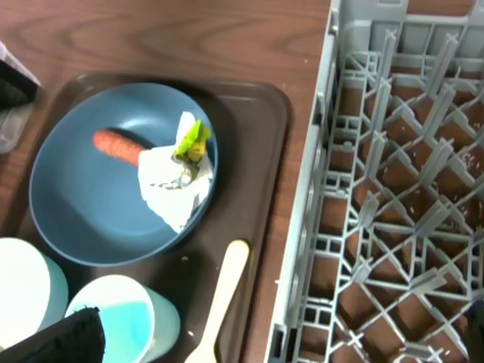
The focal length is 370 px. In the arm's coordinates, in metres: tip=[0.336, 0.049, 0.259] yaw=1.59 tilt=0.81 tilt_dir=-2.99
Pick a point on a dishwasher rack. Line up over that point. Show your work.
Dishwasher rack: pixel (470, 188)
Where the gripper would land: (316, 344)
Gap right in the image ≈ 0.158 m
Gap up in the image ≈ 0.146 m
Image right, in the arm's axes = (cos(yaw), sin(yaw)) = (cos(1.59), sin(1.59)) = (-0.019, 1.000)
Image up, in the arm's axes = (-sin(yaw), cos(yaw)) = (-1.000, -0.019)
Move = gap right × image right + gap up × image up = 0.158 × (-0.019, 1.000) + 0.146 × (-1.000, -0.019) = (-0.149, 0.155) m
Target = tip + move = (0.336, 0.049) + (-0.149, 0.155) = (0.187, 0.204) m
Distance to move = √((-0.149)² + 0.155²) = 0.215 m
Lined up already (within 0.02 m)? 0.215 ≥ 0.02, so no
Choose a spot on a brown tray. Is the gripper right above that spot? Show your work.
Brown tray: pixel (243, 106)
Where the gripper would land: (316, 344)
Gap right in the image ≈ -0.077 m
Gap up in the image ≈ 0.263 m
Image right, in the arm's axes = (cos(yaw), sin(yaw)) = (cos(1.59), sin(1.59)) = (-0.019, 1.000)
Image up, in the arm's axes = (-sin(yaw), cos(yaw)) = (-1.000, -0.019)
Move = gap right × image right + gap up × image up = -0.077 × (-0.019, 1.000) + 0.263 × (-1.000, -0.019) = (-0.262, -0.082) m
Target = tip + move = (0.336, 0.049) + (-0.262, -0.082) = (0.074, -0.033) m
Distance to move = √((-0.262)² + (-0.082)²) = 0.275 m
Lined up (within 0.02 m)? 0.275 ≥ 0.02, so no
